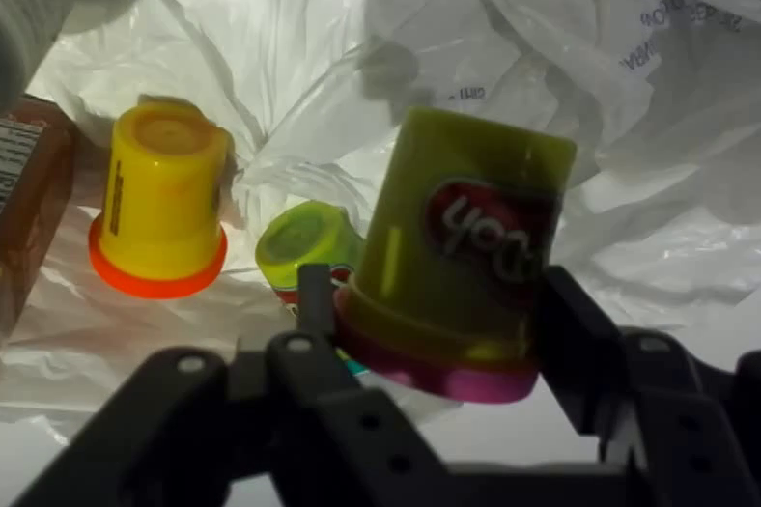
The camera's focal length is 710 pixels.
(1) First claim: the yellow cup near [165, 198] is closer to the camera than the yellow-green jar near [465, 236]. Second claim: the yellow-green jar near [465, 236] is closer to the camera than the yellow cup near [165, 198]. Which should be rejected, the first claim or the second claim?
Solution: the first claim
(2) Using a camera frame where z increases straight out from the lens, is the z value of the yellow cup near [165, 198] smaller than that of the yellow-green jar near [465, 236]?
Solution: no
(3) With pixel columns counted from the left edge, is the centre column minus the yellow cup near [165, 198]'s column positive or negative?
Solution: positive
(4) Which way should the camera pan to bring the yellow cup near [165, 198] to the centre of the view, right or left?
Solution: left
